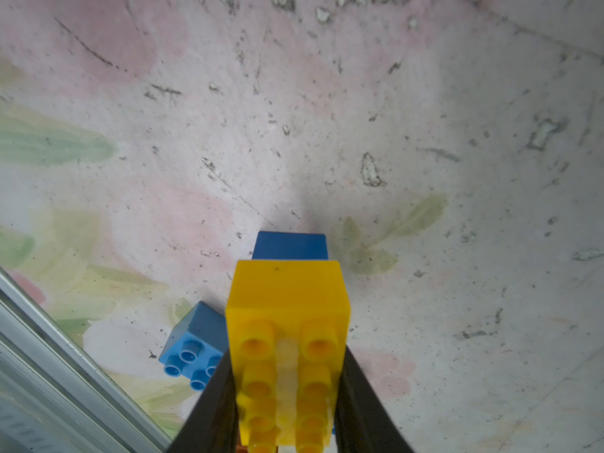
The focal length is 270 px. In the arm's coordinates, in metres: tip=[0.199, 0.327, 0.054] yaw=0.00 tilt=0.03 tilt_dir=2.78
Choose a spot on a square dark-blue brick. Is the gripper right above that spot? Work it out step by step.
Square dark-blue brick: pixel (290, 246)
Going straight down, the gripper lands at: (283, 362)
Error right in the picture ~ 0.001 m
Error up in the picture ~ 0.021 m
Picture right, in the arm's axes = (cos(yaw), sin(yaw)) = (cos(0.00), sin(0.00)) = (1.000, 0.000)
Picture up, in the arm's axes = (-sin(yaw), cos(yaw)) = (0.000, 1.000)
Move = error right * picture right + error up * picture up = 0.001 * (1.000, 0.000) + 0.021 * (0.000, 1.000) = (0.001, 0.021) m
New position = tip + move = (0.199, 0.327) + (0.001, 0.021) = (0.200, 0.348) m
Length of the move = sqrt(0.001**2 + 0.021**2) = 0.021 m
Lined up (within 0.02 m)? 0.021 >= 0.02, so no
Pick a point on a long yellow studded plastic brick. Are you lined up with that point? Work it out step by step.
Long yellow studded plastic brick: pixel (288, 293)
Going straight down, the gripper lands at: (283, 362)
Error right in the picture ~ 0.001 m
Error up in the picture ~ 0.035 m
Picture right, in the arm's axes = (cos(yaw), sin(yaw)) = (cos(0.00), sin(0.00)) = (1.000, 0.000)
Picture up, in the arm's axes = (-sin(yaw), cos(yaw)) = (0.000, 1.000)
Move = error right * picture right + error up * picture up = 0.001 * (1.000, 0.000) + 0.035 * (0.000, 1.000) = (0.001, 0.035) m
New position = tip + move = (0.199, 0.327) + (0.001, 0.035) = (0.200, 0.362) m
Length of the move = sqrt(0.001**2 + 0.035**2) = 0.035 m
Lined up (within 0.02 m)? 0.035 >= 0.02, so no
